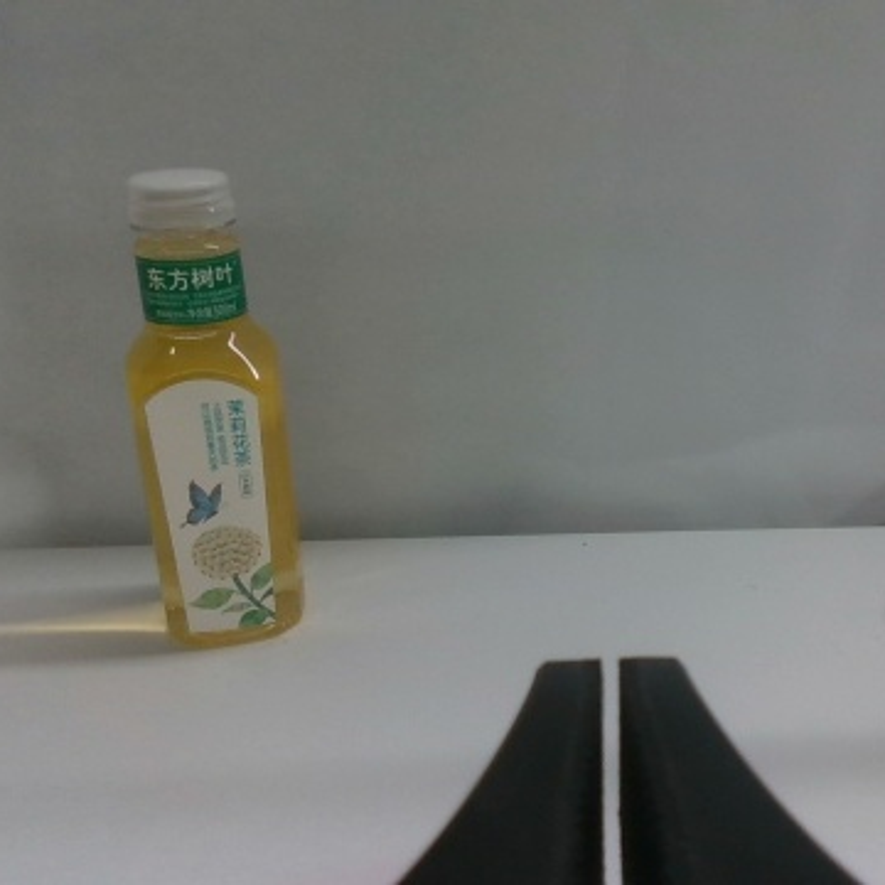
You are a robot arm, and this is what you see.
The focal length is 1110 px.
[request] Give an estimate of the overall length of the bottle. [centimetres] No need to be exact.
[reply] 21 centimetres.
